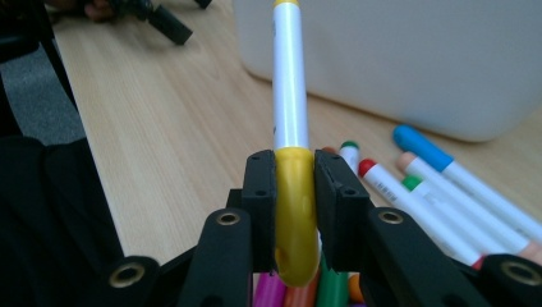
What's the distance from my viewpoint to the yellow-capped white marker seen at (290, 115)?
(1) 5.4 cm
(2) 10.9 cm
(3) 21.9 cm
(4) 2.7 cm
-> 2
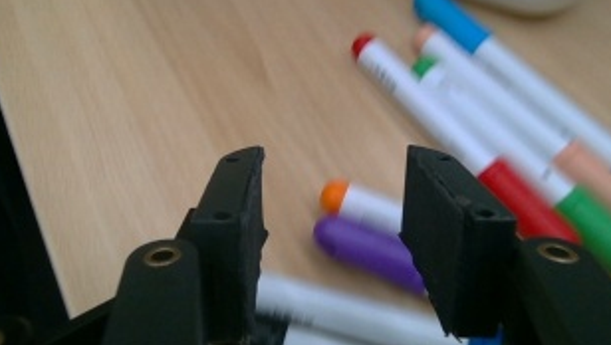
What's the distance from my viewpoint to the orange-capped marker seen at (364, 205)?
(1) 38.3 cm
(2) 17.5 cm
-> 2
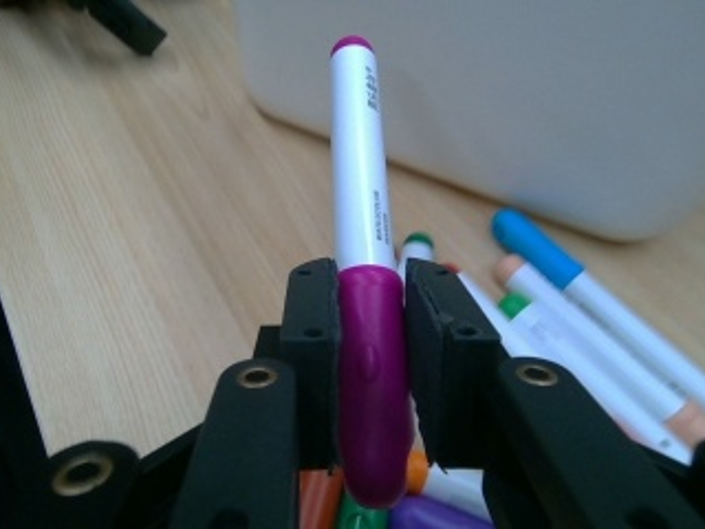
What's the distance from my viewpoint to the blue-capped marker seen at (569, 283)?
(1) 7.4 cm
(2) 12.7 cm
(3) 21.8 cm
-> 3
